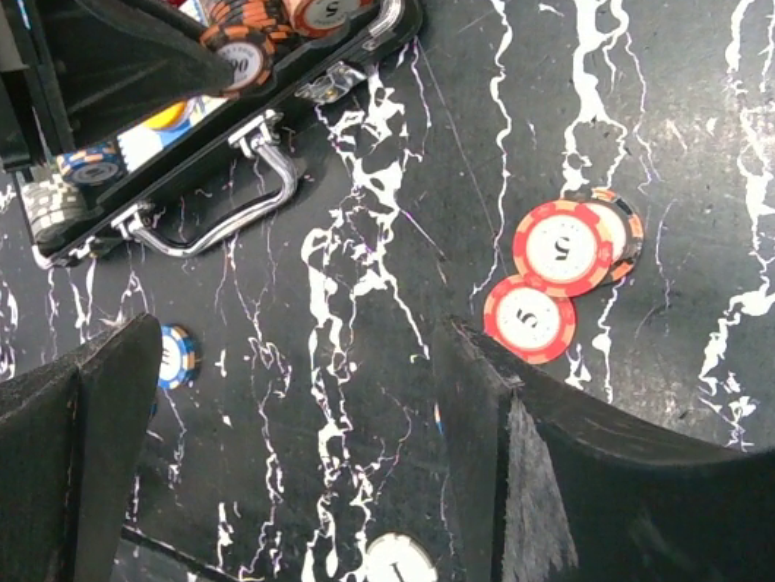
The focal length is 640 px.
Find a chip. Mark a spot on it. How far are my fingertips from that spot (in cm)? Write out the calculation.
Where the fingertips would meet: pixel (292, 328), depth ≈ 14.9 cm
Chip: pixel (563, 240), depth ≈ 25.8 cm
Forward = object depth - fingertip depth = 25.8 - 14.9 = 10.9 cm
Right of the fingertips ≈ 10.5 cm
Down from the fingertips ≈ -2.3 cm
Distance = sqrt(forward^2 + right^2 + down^2) = sqrt(10.9^2 + 10.5^2 + (-2.3)^2) = 15.3 cm
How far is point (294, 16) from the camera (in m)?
0.289
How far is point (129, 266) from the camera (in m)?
0.422
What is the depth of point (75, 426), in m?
0.099
